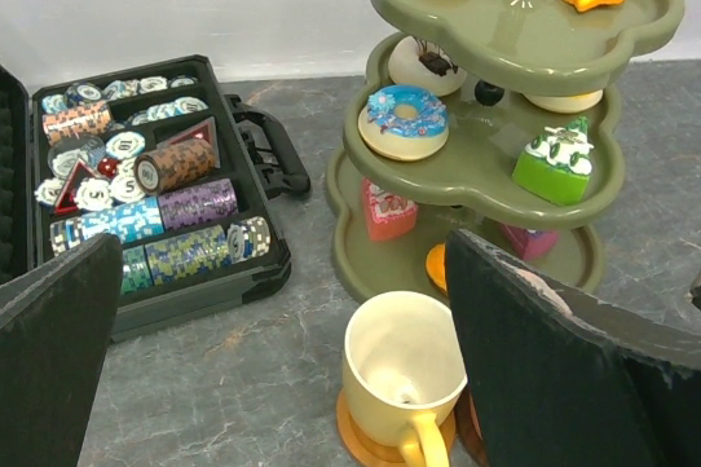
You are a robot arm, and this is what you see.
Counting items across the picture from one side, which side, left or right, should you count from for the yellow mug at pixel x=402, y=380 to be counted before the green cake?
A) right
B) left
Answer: B)
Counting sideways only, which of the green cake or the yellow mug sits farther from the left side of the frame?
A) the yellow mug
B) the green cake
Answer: B)
